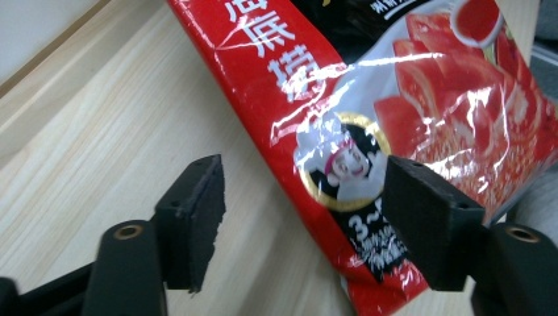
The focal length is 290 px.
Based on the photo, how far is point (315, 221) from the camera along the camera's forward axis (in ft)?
0.391

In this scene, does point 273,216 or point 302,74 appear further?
point 273,216

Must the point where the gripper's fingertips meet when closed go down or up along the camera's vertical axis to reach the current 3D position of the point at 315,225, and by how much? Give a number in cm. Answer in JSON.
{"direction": "down", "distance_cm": 2.1}

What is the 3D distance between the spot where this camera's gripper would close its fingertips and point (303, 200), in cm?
1.1

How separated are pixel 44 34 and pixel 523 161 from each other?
9.67 inches

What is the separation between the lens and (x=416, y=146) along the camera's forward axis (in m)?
0.102

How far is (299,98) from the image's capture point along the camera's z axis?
116mm

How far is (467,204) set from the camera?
0.066m

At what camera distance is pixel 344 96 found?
4.56 inches

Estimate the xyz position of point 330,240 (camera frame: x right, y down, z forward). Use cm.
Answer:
(2.2, 3.4, 11.9)

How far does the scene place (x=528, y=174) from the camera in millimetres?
127

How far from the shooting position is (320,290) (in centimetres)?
13.3

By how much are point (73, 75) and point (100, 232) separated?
92 mm

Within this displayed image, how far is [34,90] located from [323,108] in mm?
158

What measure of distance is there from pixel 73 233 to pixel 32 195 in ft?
0.094

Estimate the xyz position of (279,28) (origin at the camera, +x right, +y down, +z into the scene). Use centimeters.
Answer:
(0.0, -5.4, 11.8)

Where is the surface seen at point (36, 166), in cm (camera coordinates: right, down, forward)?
(-12.1, 0.4, 14.1)

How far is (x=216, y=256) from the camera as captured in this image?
5.30 inches

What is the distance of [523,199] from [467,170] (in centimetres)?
10.9

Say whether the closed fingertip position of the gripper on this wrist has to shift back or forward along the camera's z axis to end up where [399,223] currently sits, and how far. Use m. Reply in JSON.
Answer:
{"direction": "back", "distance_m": 0.027}

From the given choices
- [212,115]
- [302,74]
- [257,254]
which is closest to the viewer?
[302,74]

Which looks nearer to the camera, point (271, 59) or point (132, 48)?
point (271, 59)

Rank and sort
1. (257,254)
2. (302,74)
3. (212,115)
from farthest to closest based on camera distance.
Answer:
1. (212,115)
2. (257,254)
3. (302,74)

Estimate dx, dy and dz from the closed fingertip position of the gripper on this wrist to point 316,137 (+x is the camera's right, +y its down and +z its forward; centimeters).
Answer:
(0.5, -1.6, 0.2)

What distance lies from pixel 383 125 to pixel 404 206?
1.67 inches

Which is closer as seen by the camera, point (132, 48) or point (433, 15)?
point (433, 15)

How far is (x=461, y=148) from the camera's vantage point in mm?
112
